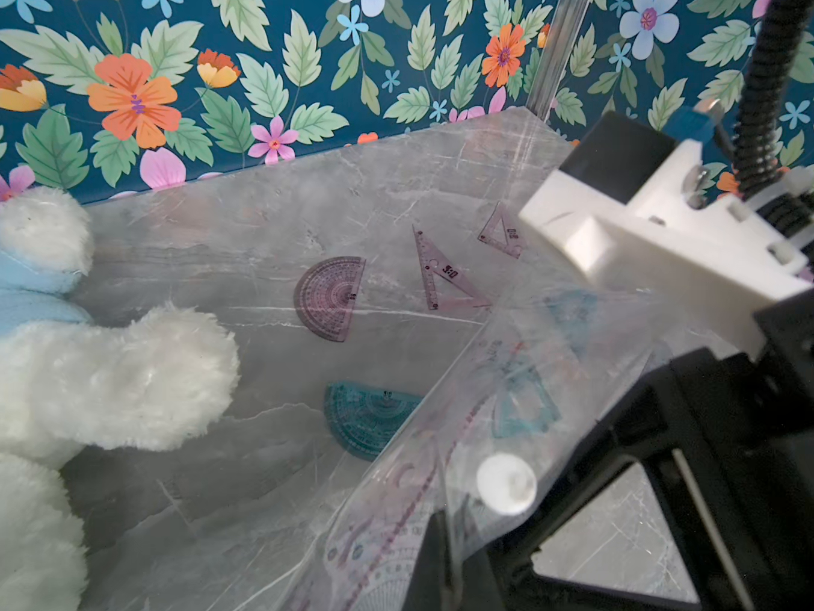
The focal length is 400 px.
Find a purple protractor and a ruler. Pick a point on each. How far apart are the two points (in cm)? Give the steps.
Purple protractor: pixel (323, 293), depth ≈ 39.3 cm
Ruler: pixel (435, 263), depth ≈ 44.8 cm
Offset in the image plane ≈ 11.1 cm
Depth offset = 44.8 − 39.3 = 5.5 cm
Distance = √(offset in the image plane² + depth offset²) = √(11.1² + 5.5²) = 12.4 cm
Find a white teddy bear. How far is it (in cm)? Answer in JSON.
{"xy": [22, 383], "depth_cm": 22.3}
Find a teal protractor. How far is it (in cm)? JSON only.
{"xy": [367, 413], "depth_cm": 33.2}
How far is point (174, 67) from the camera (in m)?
0.394
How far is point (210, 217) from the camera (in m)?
0.421
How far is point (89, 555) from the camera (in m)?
0.244
